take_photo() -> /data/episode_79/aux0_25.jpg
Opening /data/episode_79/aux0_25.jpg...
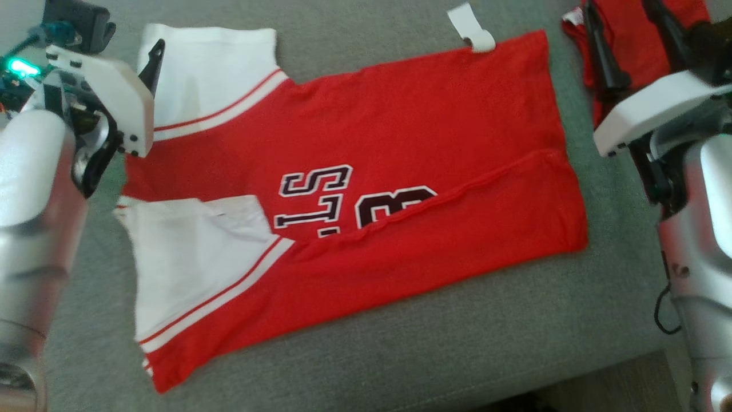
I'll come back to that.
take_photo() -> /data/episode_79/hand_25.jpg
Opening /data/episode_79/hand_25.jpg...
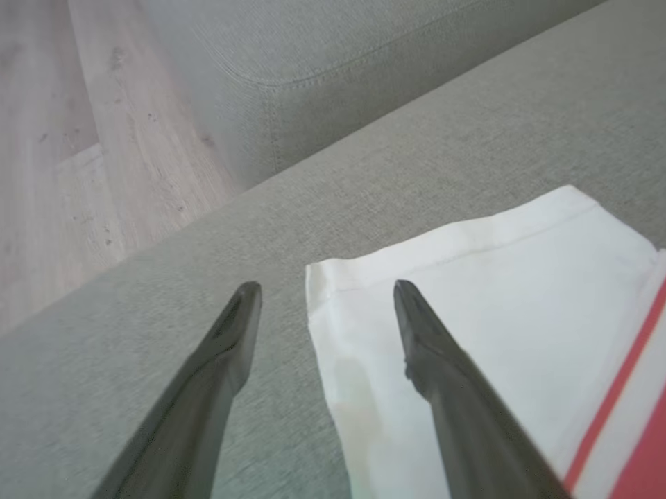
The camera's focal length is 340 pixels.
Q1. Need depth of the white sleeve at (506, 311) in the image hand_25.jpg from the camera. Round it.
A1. About 0.13m

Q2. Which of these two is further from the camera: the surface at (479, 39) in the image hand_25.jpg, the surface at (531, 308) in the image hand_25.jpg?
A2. The surface at (479, 39) in the image hand_25.jpg

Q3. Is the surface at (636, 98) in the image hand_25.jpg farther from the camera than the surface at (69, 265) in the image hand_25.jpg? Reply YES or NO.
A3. NO

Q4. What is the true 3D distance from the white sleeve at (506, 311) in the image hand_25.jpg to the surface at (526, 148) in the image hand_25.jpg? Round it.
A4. About 0.10m

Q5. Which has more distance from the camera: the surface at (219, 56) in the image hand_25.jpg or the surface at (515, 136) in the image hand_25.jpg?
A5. The surface at (219, 56) in the image hand_25.jpg

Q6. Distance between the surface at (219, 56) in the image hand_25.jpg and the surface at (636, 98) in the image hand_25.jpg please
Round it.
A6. About 0.35m

